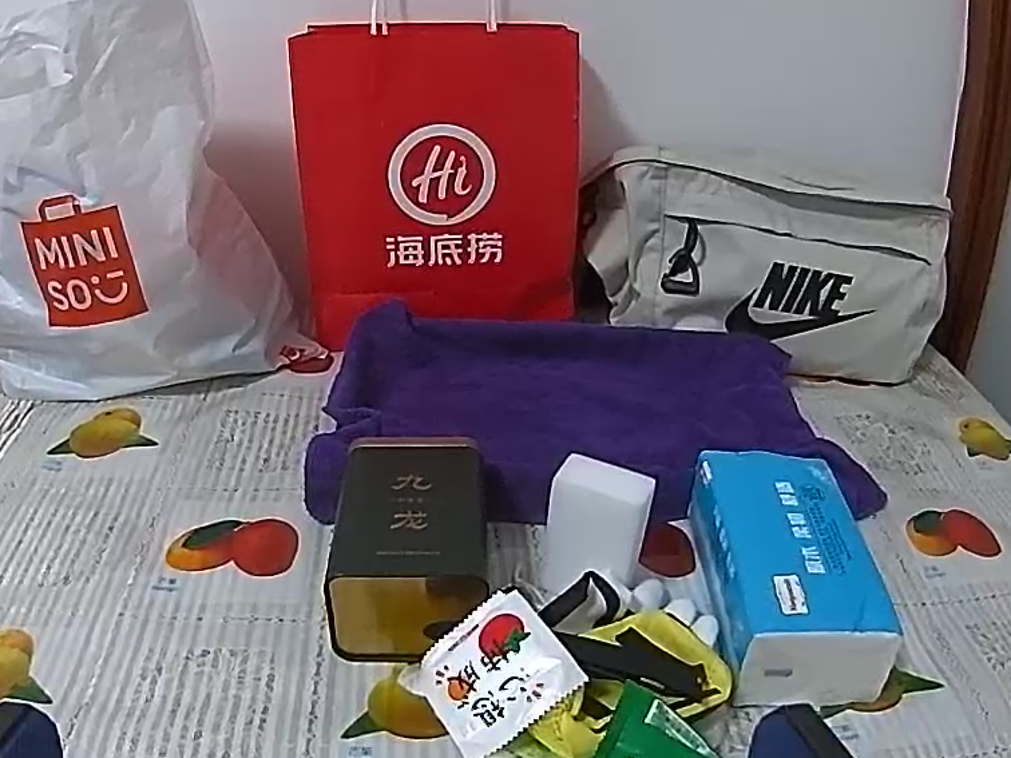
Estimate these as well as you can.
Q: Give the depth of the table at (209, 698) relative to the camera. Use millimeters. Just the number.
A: 407
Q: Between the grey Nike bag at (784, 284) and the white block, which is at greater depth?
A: grey Nike bag
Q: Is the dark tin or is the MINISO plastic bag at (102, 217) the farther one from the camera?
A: MINISO plastic bag
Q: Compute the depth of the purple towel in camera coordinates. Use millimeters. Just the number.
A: 627
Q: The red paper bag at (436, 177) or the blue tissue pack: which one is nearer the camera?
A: blue tissue pack
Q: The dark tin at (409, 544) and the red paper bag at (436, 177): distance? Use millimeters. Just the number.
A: 348
